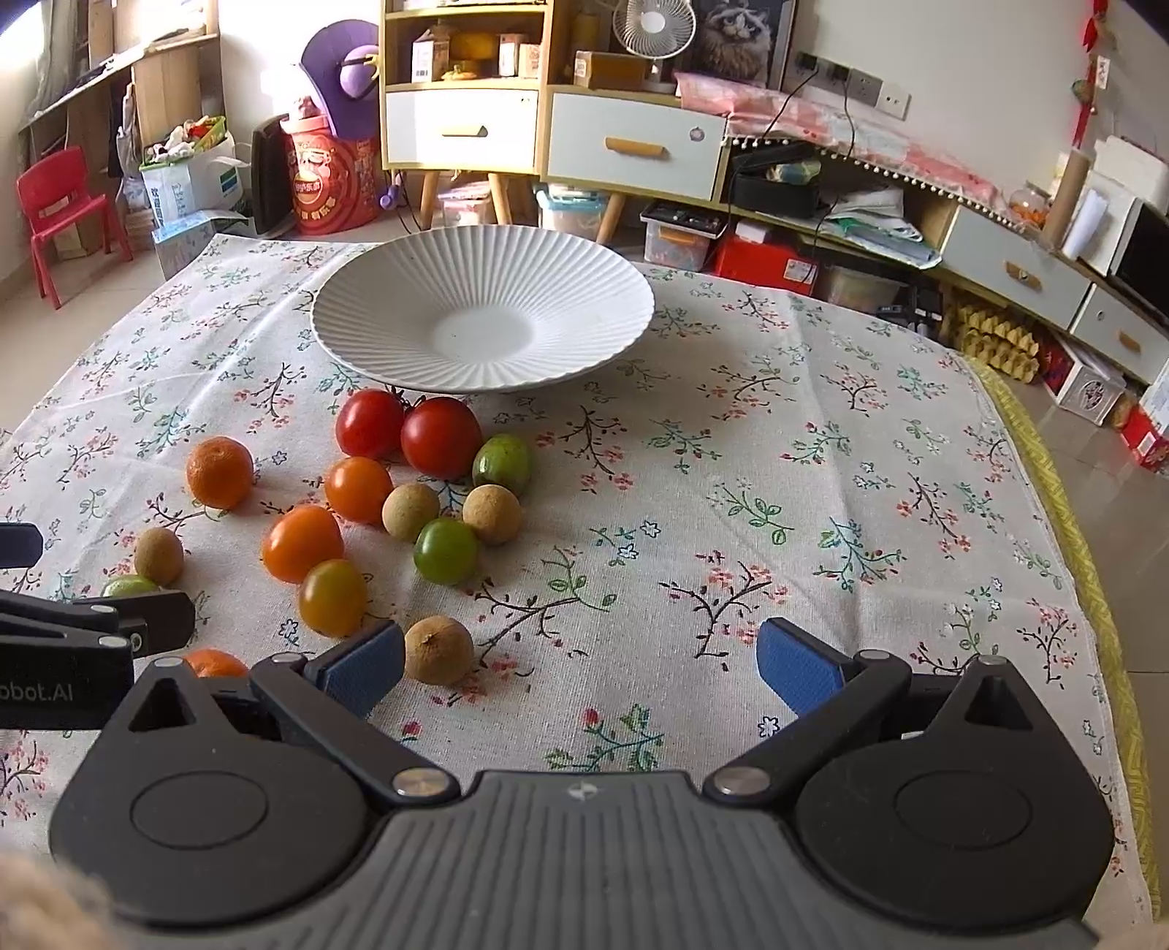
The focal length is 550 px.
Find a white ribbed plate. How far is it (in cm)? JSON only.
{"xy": [489, 308], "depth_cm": 35.0}
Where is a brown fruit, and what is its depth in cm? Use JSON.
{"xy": [440, 651], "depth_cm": 17.8}
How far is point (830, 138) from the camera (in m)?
0.834
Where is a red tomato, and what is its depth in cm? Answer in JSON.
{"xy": [440, 430], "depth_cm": 24.2}
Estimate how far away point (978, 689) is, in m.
0.067
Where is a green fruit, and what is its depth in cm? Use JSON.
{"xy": [505, 460], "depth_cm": 23.7}
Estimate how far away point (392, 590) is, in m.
0.214
